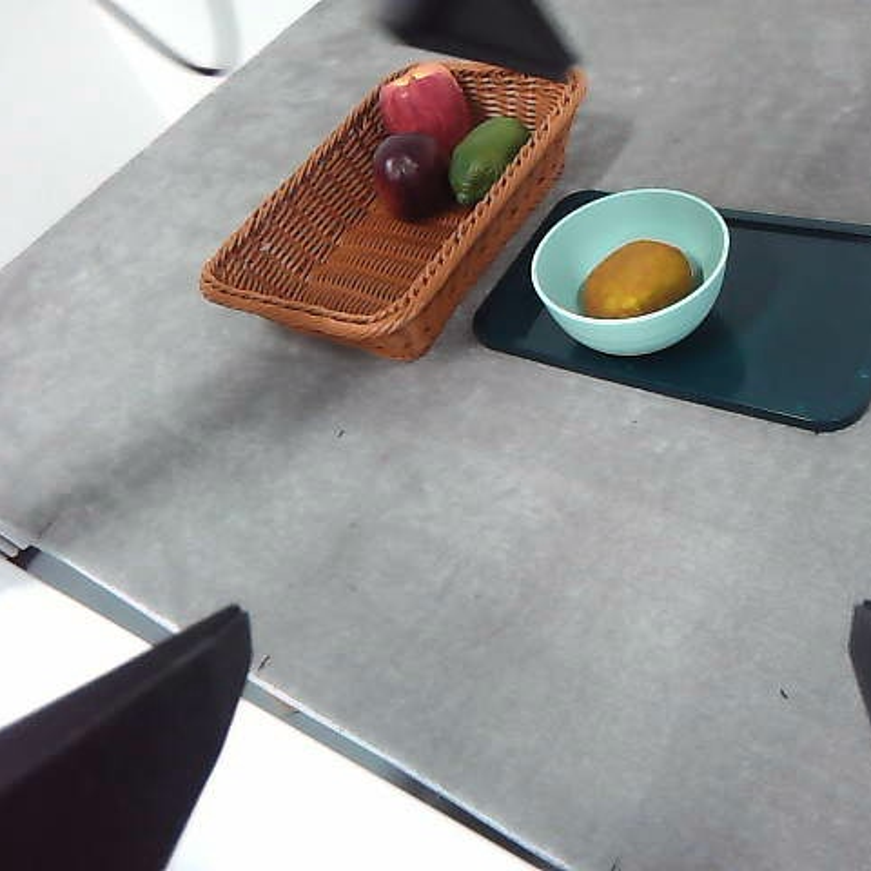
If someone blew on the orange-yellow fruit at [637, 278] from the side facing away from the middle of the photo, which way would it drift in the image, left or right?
left
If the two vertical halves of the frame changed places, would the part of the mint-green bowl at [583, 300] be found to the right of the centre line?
no
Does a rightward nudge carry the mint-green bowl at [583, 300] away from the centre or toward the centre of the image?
away from the centre
